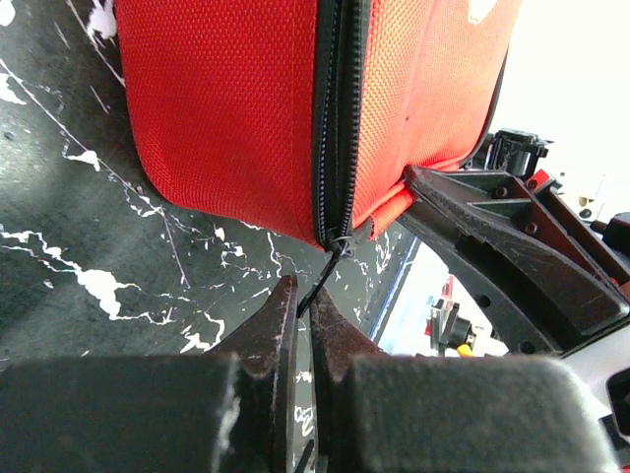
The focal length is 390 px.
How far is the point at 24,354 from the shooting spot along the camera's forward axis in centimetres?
13.5

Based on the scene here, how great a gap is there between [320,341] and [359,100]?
0.060m

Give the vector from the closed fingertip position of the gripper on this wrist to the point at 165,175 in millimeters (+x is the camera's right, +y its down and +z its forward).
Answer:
(-54, -44, 2)

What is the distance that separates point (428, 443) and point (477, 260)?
205mm

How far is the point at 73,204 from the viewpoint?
0.137m

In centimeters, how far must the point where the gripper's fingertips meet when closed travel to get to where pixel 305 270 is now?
16.1

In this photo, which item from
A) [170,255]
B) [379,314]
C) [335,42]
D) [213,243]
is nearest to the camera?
[335,42]

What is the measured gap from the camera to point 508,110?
0.877 metres

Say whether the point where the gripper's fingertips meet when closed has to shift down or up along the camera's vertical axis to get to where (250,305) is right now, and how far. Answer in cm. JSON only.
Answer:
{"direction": "down", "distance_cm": 2.5}

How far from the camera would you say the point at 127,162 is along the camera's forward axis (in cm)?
15.1

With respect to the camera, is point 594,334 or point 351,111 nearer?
point 351,111

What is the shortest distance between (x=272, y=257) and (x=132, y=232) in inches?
4.48

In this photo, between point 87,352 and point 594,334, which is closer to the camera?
point 87,352

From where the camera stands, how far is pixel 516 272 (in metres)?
0.218

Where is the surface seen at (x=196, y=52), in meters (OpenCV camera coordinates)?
(-0.032, -0.054, 0.111)

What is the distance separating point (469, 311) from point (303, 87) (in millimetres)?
1352

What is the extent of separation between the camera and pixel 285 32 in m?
0.095

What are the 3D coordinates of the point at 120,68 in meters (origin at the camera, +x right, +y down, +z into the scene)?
(-0.068, -0.062, 0.138)

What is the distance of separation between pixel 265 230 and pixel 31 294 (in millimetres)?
137

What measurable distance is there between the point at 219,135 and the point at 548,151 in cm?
57.1

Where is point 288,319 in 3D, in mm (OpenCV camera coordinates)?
(-5, 22, 105)

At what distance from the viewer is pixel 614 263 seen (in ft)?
0.663

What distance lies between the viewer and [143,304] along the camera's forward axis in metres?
0.176

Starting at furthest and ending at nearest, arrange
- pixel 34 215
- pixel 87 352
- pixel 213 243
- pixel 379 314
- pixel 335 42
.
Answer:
pixel 379 314
pixel 213 243
pixel 87 352
pixel 34 215
pixel 335 42

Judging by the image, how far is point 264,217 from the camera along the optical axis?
14.2cm

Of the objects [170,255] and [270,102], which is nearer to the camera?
[270,102]

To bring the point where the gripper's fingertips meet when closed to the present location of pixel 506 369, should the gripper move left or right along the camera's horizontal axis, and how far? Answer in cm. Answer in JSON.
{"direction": "right", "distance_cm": 1.9}
